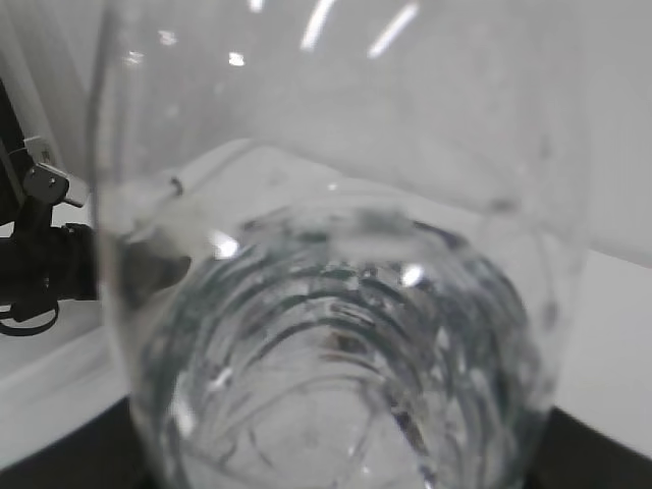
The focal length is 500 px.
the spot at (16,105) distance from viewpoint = 131.5 cm.
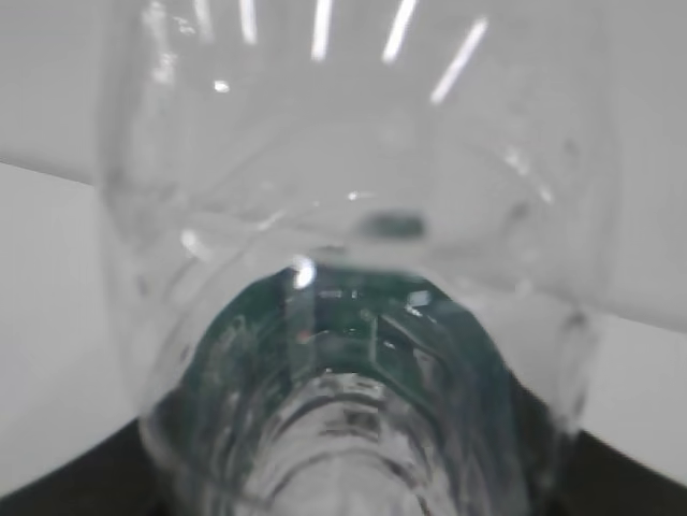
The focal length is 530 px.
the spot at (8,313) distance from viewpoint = 47.7 cm.
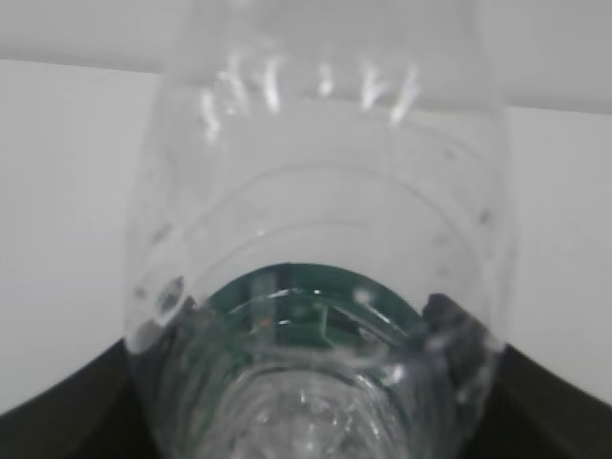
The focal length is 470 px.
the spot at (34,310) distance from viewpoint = 20.4 cm.
